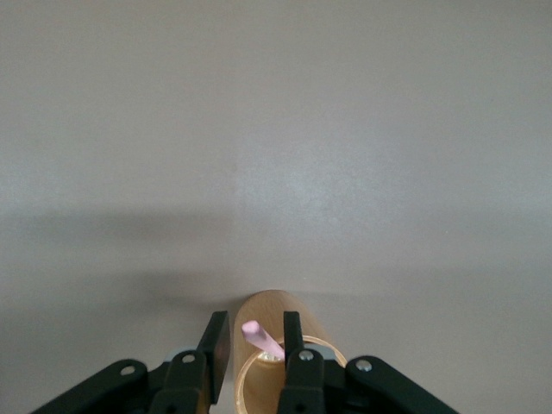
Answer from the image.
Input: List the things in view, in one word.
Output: Container
Input: What's the camera depth reading for the spot at (103, 84)? A rough figure will do.
Output: 317 millimetres.
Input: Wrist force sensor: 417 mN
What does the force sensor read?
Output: 417 mN
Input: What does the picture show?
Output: A black gripper is around a tan cylindrical container with a pink stick-like object in it, against a plain grey surface.
Input: Estimate the distance from the camera to the spot at (419, 396). A rough figure will do.
Output: 94 millimetres.
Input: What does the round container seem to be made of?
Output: It seems to be made of wood or bamboo, judging by its tan, grainy look.
Input: Can you tell how much farther the camera is from the spot at (109, 95) than from the orange-brown cup at (274, 322)? A rough figure will do.
Output: 67 millimetres.
